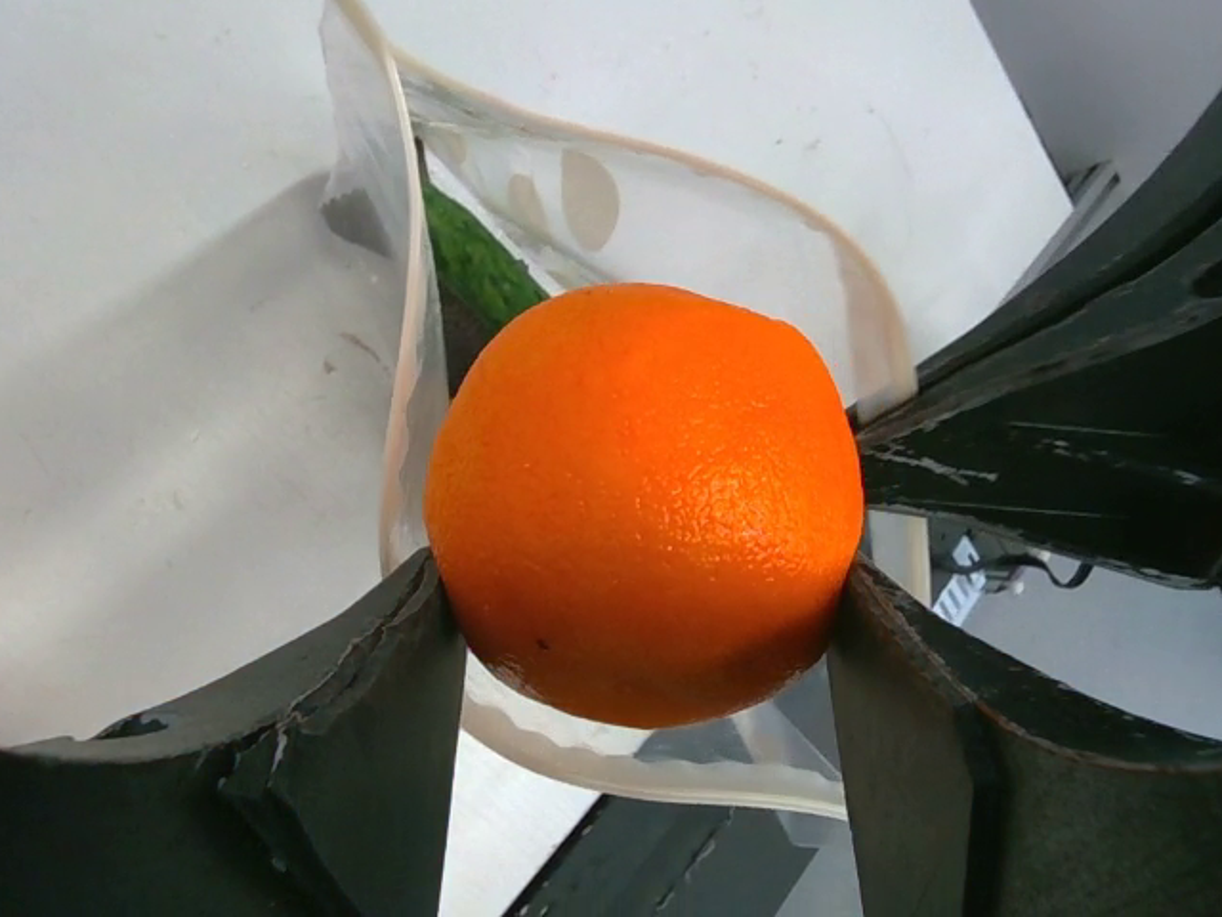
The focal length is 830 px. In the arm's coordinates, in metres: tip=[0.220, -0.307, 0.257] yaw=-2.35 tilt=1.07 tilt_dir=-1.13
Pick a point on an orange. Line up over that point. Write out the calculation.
Orange: pixel (644, 478)
Going straight down, the gripper lands at: (654, 569)
Offset right in the image ≈ -0.020 m
Offset up in the image ≈ 0.014 m
Image right, in the arm's axes = (cos(yaw), sin(yaw)) = (cos(-2.35), sin(-2.35)) = (-0.703, -0.711)
Image up, in the arm's axes = (-sin(yaw), cos(yaw)) = (0.711, -0.703)
Move = offset right · image right + offset up · image up = -0.020 · (-0.703, -0.711) + 0.014 · (0.711, -0.703) = (0.024, 0.004) m
New position = tip + move = (0.220, -0.307) + (0.024, 0.004) = (0.244, -0.303) m
Distance to move = √(0.024² + 0.004²) = 0.024 m
Lined up before the move (within 0.02 m)? 0.024 ≥ 0.02, so no
